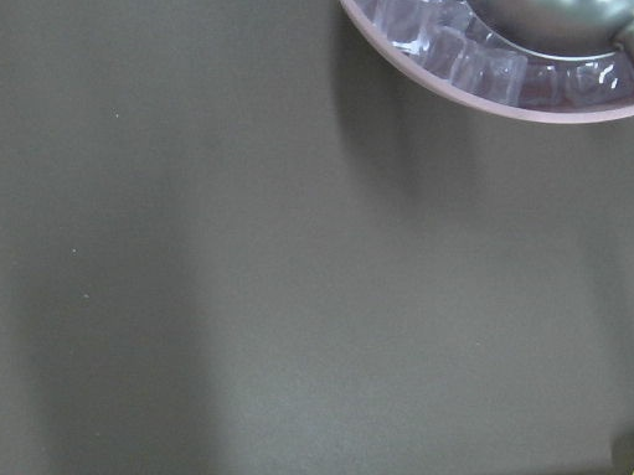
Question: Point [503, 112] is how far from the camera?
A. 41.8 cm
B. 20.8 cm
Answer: B

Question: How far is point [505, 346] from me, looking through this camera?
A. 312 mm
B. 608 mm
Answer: A

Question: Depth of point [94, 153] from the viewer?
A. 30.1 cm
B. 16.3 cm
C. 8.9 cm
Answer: A

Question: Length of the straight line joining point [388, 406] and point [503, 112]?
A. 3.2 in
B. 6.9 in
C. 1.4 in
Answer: B

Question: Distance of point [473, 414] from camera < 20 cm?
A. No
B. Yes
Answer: A

